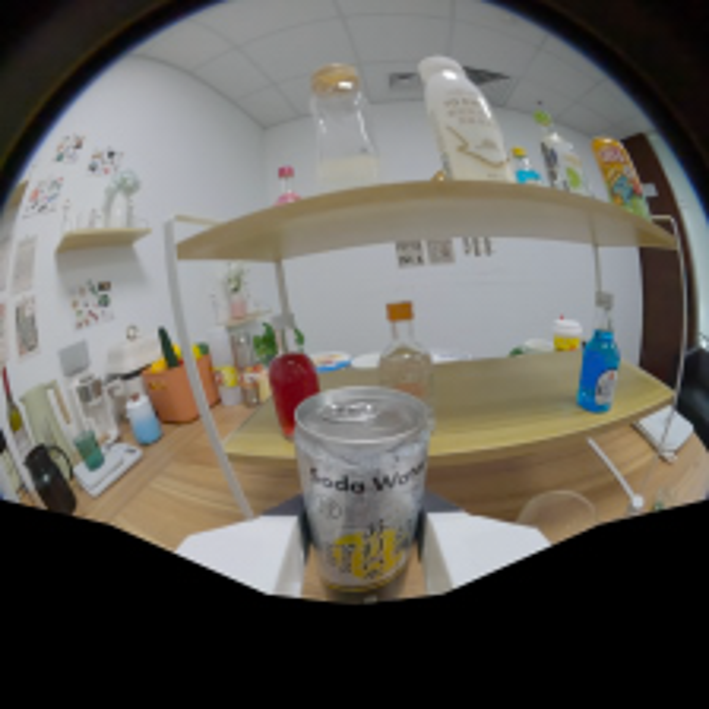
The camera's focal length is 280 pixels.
Question: which one is more distant the point at (x=131, y=330) or the point at (x=568, y=229)
Answer: The point at (x=131, y=330)

Question: which one is more distant the point at (x=545, y=403) or the point at (x=390, y=485)
Answer: The point at (x=545, y=403)

Question: which one is more distant the point at (x=463, y=428) or the point at (x=375, y=523)
Answer: The point at (x=463, y=428)

Question: Camera-to-point at (x=558, y=216) range?
Answer: 5.7 in

Question: Estimate the distance that separates the point at (x=558, y=216) and the point at (x=131, y=330).
Answer: 39.0 in

Question: For the log: distance between the point at (x=463, y=428) and the point at (x=568, y=229)?
Answer: 8.9 in

